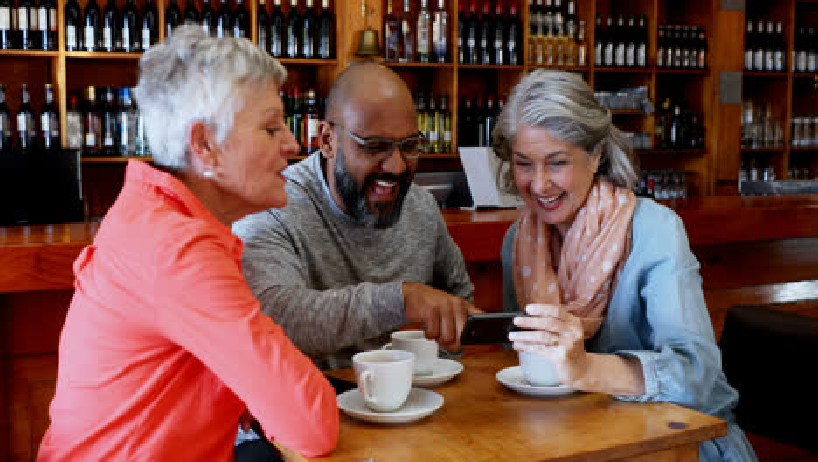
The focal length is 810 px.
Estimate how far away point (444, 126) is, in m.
5.160
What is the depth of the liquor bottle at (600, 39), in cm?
557.0
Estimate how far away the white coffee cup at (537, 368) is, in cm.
131.9
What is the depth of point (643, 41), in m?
5.719
